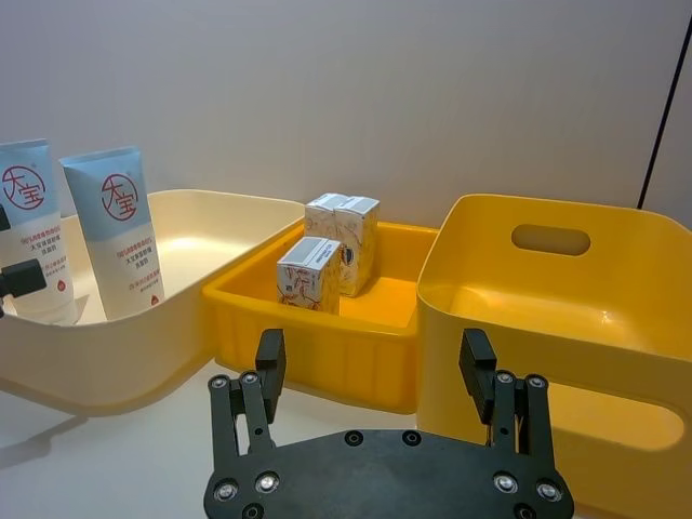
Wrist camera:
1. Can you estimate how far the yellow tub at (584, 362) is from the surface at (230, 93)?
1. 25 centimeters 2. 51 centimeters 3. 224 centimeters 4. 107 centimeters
2. 51 centimeters
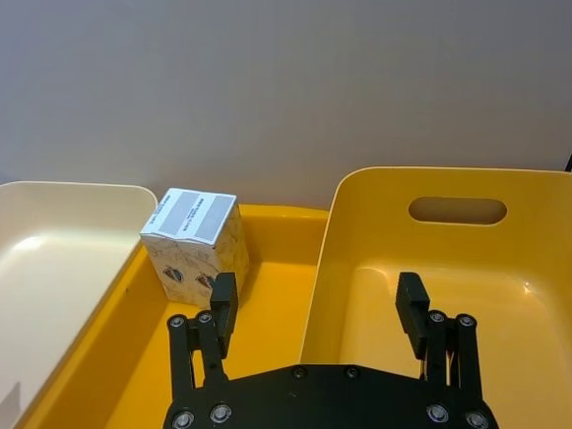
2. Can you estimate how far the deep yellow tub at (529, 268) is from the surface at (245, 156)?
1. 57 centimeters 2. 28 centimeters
2. 28 centimeters
